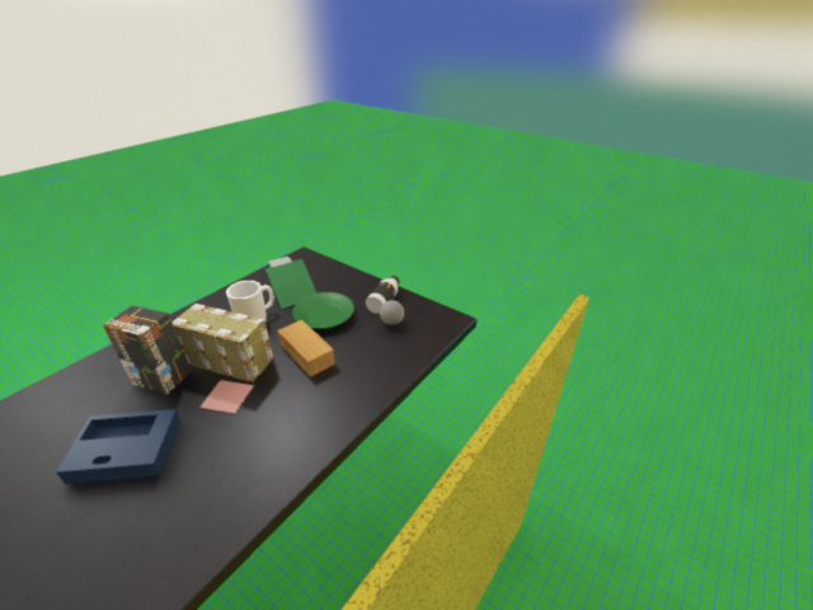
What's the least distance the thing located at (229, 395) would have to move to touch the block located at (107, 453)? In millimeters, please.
39
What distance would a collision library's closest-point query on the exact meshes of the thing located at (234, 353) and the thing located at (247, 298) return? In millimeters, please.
61
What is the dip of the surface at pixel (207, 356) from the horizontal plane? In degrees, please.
90
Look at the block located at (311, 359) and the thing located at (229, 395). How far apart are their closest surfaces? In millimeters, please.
101
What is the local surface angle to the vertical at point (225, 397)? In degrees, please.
90
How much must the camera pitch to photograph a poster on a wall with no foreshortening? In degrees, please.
36
